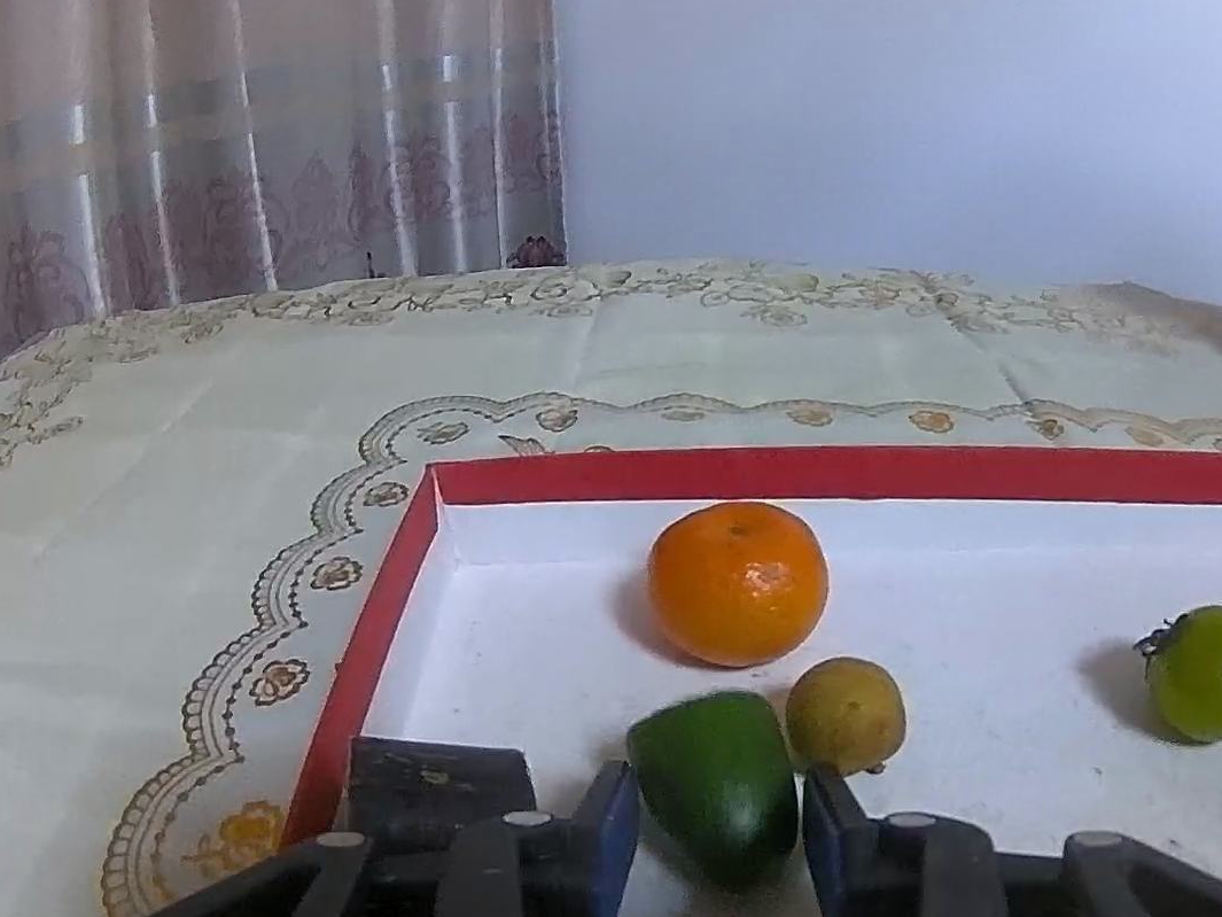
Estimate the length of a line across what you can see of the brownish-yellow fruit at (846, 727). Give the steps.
Actual size: about 2.6 cm
Edges: (836, 658), (854, 774)
Size in pixels = sqrt((854 - 836)^2 + (774 - 658)^2) = 117 px
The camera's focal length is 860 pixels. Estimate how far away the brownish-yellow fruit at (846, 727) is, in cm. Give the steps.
Depth = focal length * actual size / size in pixels = 860 * 2.6 / 117 = 19.1 cm
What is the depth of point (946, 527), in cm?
26.4
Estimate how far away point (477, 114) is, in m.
1.056
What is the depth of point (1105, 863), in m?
0.086
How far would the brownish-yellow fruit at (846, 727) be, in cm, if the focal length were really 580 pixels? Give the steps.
Depth = focal length * actual size / size in pixels = 580 * 2.6 / 117 = 12.9 cm
